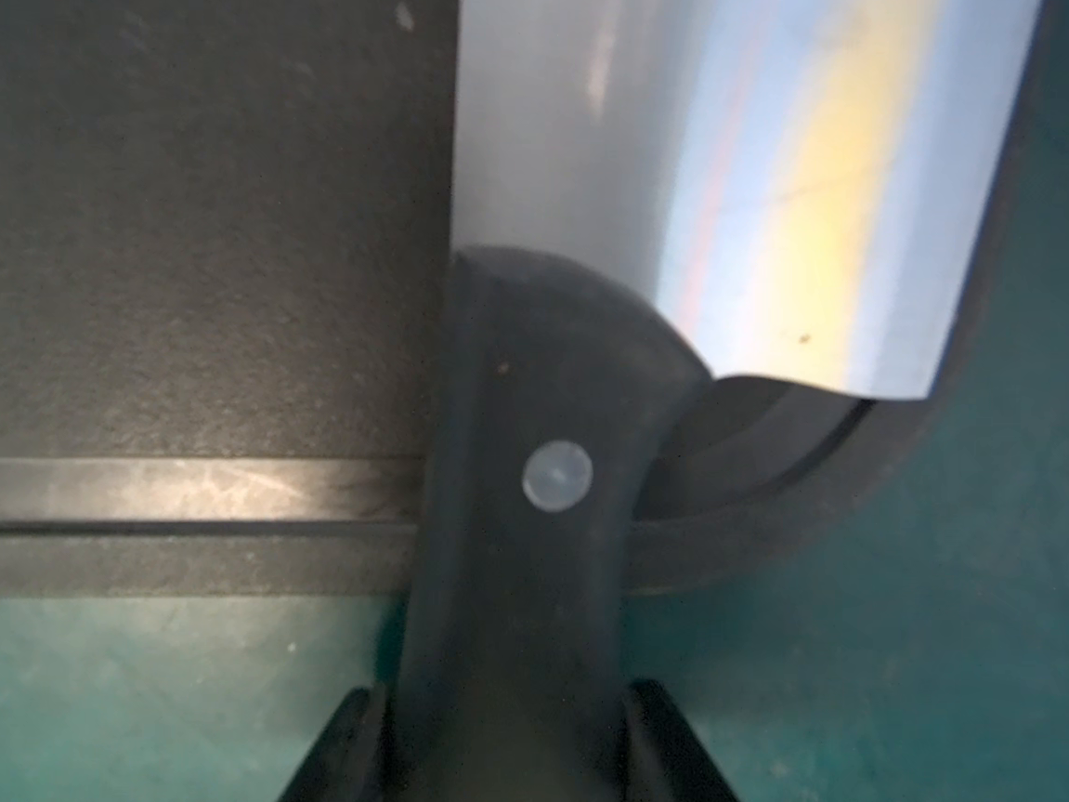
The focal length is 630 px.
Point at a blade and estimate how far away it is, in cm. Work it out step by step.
Position in the image: (798, 197)
Opposite edges: (457, 99), (1006, 123)
Size in the image = sqrt((1006 - 457)^2 + (123 - 99)^2) = 550 px
Real size: about 6.7 cm
Depth = focal length * real size / size in the image = 630 * 6.7 / 550 = 7.7 cm
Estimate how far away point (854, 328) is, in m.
0.078
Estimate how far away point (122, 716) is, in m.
0.098
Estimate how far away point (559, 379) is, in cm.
6.8
